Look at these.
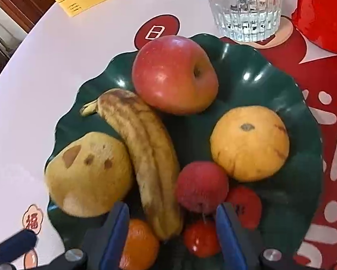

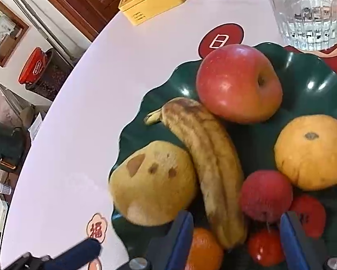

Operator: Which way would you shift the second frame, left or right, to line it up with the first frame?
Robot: left
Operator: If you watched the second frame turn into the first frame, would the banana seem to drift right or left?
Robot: left
